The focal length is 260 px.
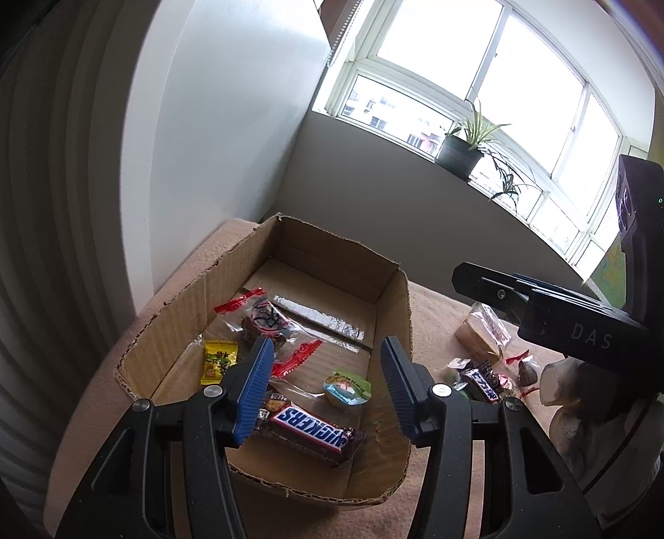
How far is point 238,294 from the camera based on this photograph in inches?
9.92

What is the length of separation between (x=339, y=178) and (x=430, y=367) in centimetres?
62.1

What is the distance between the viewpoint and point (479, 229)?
78.0 cm

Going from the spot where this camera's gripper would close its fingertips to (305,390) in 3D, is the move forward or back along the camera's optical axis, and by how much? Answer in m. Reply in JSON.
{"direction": "forward", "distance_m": 0.065}

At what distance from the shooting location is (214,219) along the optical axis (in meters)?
0.339

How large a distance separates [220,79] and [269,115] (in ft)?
0.709

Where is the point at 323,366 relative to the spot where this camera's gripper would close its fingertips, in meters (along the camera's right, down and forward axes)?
(-0.003, 0.048, 0.092)

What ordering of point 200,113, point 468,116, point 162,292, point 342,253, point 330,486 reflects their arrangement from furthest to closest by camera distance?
point 468,116 > point 342,253 > point 162,292 > point 200,113 > point 330,486

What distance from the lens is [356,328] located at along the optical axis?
27.6 centimetres

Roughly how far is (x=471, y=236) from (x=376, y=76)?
3.416ft

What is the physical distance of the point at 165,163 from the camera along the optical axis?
6.54 inches

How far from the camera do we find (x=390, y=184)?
73.2 centimetres

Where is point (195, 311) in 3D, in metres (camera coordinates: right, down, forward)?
(-0.101, 0.028, 0.177)

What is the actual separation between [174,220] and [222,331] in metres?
0.124

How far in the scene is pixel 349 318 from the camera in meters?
0.286

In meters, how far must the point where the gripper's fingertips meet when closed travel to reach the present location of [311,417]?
0.067

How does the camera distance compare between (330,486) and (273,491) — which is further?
(330,486)

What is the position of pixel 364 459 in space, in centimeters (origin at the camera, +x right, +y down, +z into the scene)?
(2.6, 13.0, 14.6)

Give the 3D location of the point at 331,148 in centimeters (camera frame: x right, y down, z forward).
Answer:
(1.3, -37.5, 68.7)

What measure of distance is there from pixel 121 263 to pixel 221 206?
219mm

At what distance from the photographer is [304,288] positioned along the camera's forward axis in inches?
11.71

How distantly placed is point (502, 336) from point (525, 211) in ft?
5.649

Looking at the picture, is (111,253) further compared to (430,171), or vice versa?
(430,171)

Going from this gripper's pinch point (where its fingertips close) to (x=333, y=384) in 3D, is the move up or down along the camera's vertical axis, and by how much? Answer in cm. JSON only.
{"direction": "down", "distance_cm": 5.0}

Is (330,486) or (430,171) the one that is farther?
(430,171)

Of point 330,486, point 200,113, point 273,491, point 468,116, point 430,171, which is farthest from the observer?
point 468,116

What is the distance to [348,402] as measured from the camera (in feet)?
0.568
